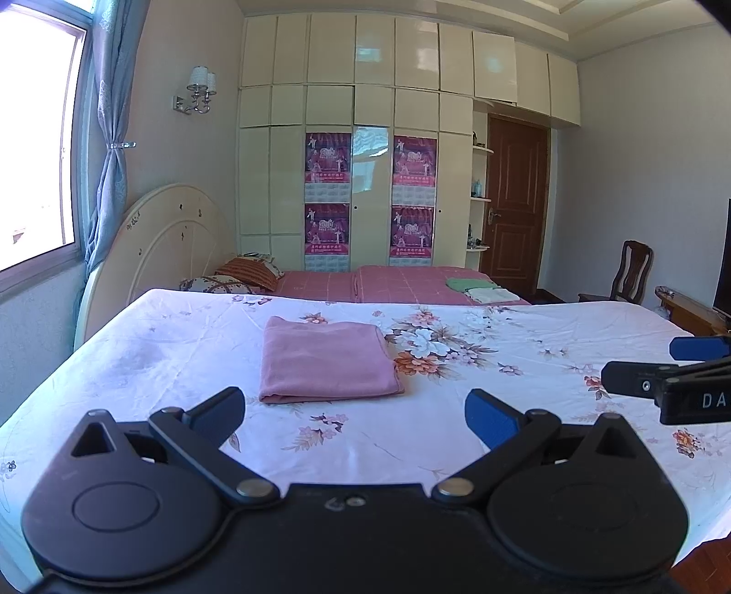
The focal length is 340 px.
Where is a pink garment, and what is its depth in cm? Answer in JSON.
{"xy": [327, 361], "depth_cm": 60.5}
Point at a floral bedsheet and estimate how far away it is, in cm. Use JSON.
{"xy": [525, 347], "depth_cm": 71.8}
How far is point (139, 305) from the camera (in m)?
0.763
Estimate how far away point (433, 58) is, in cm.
230.1
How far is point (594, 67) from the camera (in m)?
2.064
